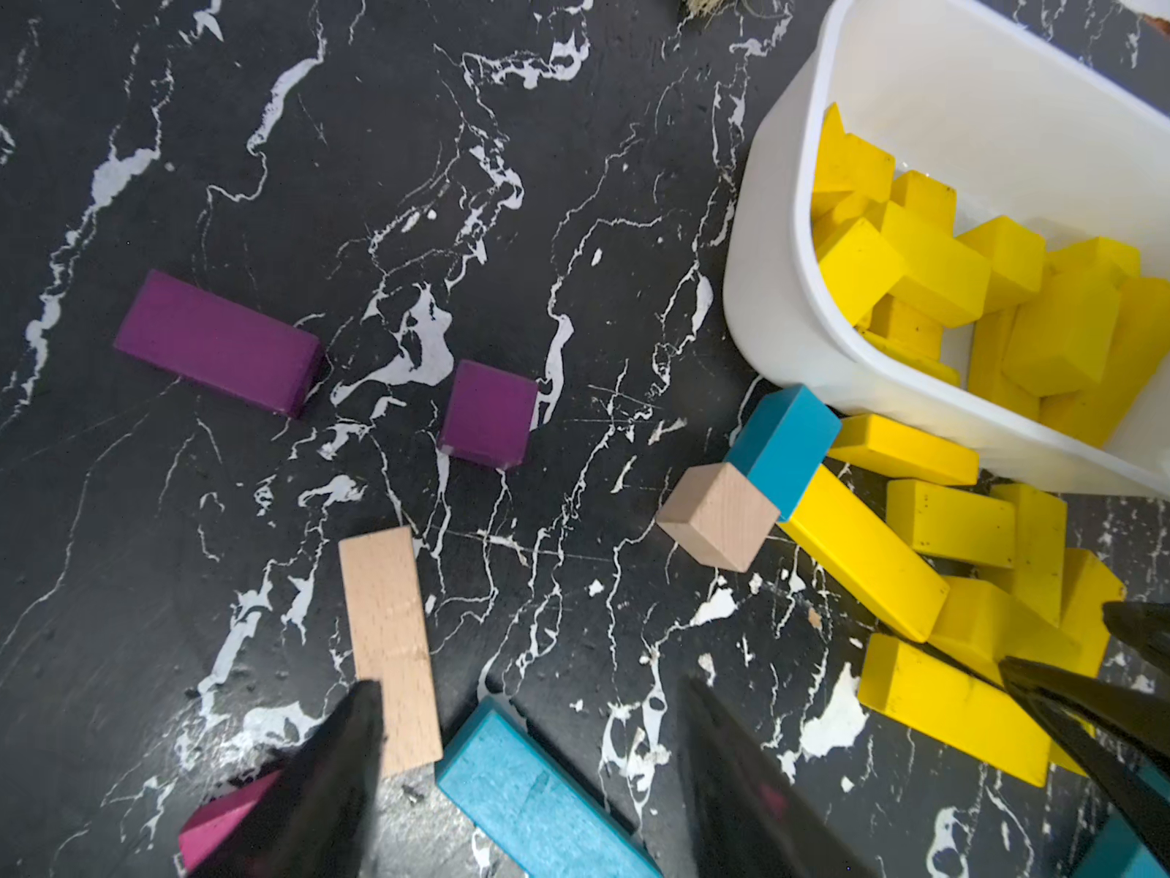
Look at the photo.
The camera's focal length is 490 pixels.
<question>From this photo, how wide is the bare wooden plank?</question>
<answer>2.5 cm</answer>
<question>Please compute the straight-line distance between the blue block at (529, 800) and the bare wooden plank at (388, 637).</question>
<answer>7.2 cm</answer>
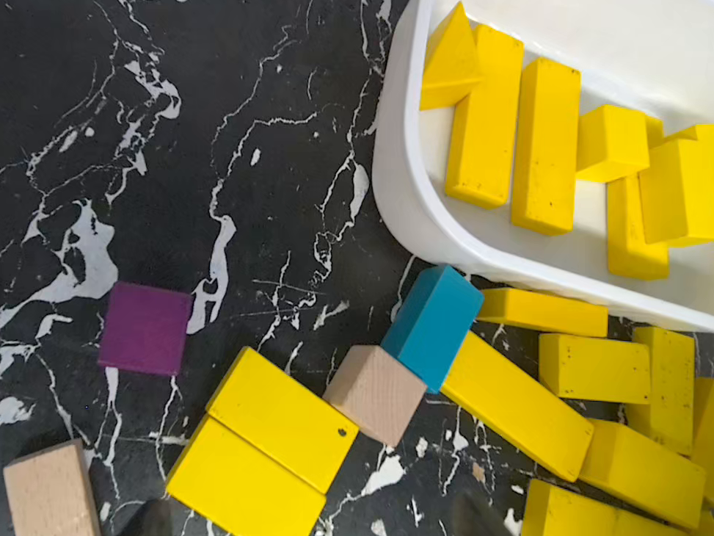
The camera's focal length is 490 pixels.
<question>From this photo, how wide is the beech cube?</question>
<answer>3.6 cm</answer>
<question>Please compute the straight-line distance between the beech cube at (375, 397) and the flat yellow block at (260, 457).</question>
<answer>5.2 cm</answer>
